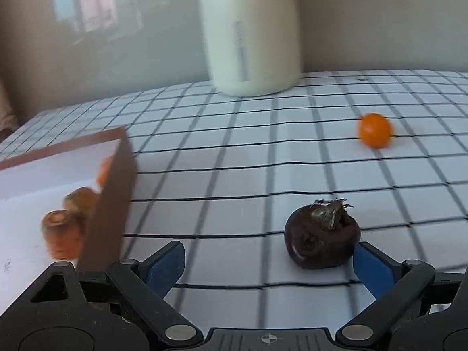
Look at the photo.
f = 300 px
The span of the small orange fruit at (x=373, y=128) from edge to edge is 32 mm.
In camera coordinates, the small orange fruit at (x=373, y=128) has a depth of 250 mm.
